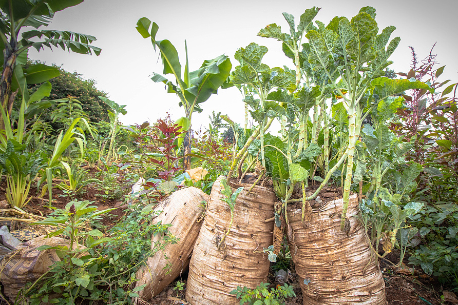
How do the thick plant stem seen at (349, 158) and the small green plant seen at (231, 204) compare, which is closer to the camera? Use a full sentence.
Between the thick plant stem seen at (349, 158) and the small green plant seen at (231, 204), the one closer to the camera is the thick plant stem.
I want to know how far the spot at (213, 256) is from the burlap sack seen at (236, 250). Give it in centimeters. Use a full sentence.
Taking depth into account, the spot at (213, 256) and the burlap sack seen at (236, 250) are 13.3 cm apart.
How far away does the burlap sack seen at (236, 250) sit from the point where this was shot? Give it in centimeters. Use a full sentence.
The burlap sack seen at (236, 250) lies at roughly 135.0 cm from the camera.
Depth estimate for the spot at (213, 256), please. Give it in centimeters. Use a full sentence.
The estimated depth of the spot at (213, 256) from the camera is 136.8 cm.
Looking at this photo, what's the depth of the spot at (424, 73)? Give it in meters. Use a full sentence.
From where the picture was taken, the spot at (424, 73) is about 1.590 m away.
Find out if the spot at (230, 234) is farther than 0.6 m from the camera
Yes
